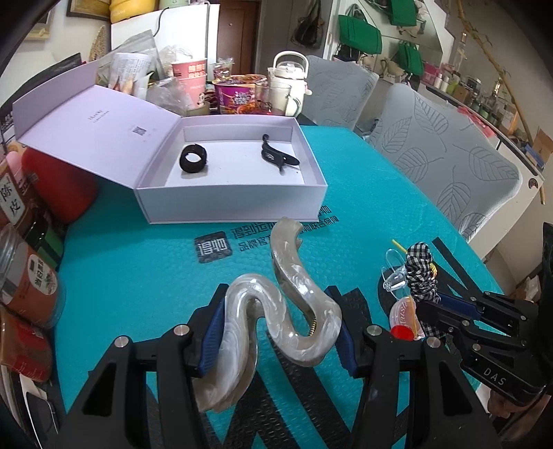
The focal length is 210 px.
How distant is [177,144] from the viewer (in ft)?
1.074

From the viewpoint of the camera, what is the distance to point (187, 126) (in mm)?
346

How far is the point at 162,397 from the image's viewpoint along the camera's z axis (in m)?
0.042

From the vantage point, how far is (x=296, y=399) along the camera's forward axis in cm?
13.9

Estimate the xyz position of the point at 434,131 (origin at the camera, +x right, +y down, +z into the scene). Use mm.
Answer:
(418, -269, 391)

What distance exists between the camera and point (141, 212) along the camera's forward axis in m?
0.251

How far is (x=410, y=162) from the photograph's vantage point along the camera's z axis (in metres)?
0.454

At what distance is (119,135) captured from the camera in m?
0.211

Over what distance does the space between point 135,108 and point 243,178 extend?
23.8 cm

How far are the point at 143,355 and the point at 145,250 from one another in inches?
7.22

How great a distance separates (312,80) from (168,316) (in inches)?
39.13

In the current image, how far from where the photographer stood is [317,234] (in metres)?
0.257

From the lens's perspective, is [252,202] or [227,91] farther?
[227,91]

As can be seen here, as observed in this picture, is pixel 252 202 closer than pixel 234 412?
No

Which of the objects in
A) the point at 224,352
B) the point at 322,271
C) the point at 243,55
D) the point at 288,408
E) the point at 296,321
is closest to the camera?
the point at 224,352

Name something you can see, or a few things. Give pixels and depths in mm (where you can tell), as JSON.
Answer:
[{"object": "clip", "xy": [276, 156], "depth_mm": 328}, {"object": "ring", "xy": [193, 159]}]

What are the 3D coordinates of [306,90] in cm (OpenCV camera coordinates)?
(8.7, -40.3, 49.6)

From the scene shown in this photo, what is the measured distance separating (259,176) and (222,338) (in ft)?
0.865
